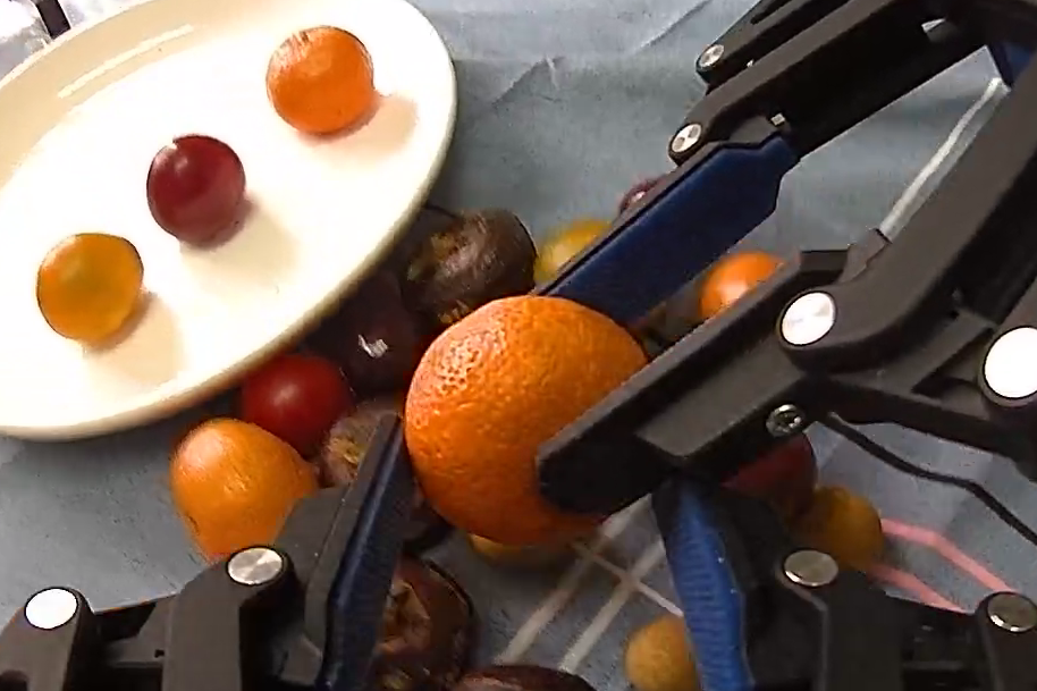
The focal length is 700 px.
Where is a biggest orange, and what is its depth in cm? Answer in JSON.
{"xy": [523, 365], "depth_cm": 10.6}
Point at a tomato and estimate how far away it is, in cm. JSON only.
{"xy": [296, 396], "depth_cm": 18.3}
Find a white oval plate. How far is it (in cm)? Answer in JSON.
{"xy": [50, 160], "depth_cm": 27.6}
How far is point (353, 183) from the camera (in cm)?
25.9
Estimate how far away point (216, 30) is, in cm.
32.0
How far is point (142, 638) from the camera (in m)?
0.063
